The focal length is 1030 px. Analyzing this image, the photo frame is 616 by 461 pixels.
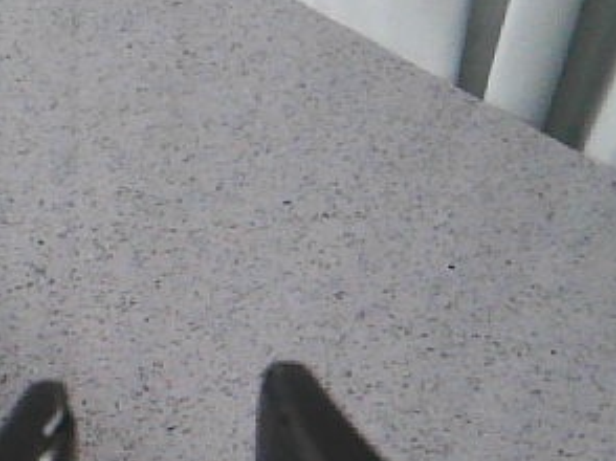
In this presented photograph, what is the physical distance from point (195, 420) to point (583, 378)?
162 mm

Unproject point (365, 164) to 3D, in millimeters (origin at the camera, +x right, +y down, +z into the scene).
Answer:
(28, -33, 522)

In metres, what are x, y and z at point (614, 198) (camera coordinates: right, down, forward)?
(0.146, -0.017, 0.528)

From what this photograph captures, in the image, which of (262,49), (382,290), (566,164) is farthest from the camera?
(262,49)

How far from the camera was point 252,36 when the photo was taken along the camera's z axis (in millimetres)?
582

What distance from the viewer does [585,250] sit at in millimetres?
502

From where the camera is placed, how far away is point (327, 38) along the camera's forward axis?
0.588 metres

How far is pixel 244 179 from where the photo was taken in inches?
19.87

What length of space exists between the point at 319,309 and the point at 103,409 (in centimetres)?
10.6

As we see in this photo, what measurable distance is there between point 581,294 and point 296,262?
0.411 ft

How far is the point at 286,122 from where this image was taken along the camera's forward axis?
1.760ft

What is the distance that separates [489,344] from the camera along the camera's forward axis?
0.456m

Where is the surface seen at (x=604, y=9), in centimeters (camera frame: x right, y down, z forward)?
(14.6, -11.1, 53.8)

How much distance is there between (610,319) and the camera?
475 millimetres

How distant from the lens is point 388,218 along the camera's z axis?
50.0cm

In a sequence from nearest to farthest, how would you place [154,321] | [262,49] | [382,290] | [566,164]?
1. [154,321]
2. [382,290]
3. [566,164]
4. [262,49]

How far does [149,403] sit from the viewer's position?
16.26 inches

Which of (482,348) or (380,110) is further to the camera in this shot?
(380,110)

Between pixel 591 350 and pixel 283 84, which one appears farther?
pixel 283 84

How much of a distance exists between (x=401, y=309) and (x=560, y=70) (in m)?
0.178

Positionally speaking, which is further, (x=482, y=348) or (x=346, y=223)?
(x=346, y=223)

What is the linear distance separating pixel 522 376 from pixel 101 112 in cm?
24.0

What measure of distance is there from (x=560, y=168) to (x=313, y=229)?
135mm
